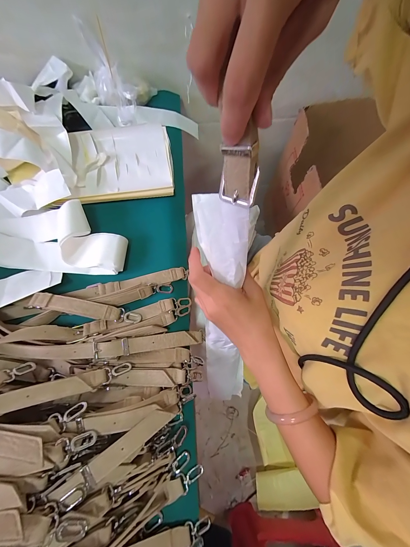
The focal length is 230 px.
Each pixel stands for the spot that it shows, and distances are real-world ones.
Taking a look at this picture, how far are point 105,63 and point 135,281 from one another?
51.0 centimetres

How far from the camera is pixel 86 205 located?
0.47 metres

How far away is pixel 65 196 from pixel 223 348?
0.43 m

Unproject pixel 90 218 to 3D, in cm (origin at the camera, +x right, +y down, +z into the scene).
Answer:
(-23.4, -11.1, 46.0)

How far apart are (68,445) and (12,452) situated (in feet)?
0.18

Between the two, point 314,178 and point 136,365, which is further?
point 314,178

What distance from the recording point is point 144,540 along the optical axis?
29.3cm

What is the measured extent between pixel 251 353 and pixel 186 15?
0.67m

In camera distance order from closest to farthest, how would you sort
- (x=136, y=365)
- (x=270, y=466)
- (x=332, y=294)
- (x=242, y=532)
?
1. (x=332, y=294)
2. (x=136, y=365)
3. (x=242, y=532)
4. (x=270, y=466)

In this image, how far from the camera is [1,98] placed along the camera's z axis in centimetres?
45.9

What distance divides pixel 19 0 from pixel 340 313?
30.15 inches

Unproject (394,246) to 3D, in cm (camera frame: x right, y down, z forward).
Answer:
(13.5, -1.9, 16.1)

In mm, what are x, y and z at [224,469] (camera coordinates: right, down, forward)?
(80, 817, 941)

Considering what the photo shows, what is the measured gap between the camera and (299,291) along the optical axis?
0.22 meters

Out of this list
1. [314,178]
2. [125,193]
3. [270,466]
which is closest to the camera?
[125,193]

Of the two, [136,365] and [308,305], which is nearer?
[308,305]

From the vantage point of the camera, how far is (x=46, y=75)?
0.51m

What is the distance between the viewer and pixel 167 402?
32.9 cm

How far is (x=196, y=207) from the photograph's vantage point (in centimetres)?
21.1

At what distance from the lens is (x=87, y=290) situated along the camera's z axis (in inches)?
16.06

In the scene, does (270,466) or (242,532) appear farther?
(270,466)

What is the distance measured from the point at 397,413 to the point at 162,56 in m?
0.75

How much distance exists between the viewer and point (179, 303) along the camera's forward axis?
16.29 inches
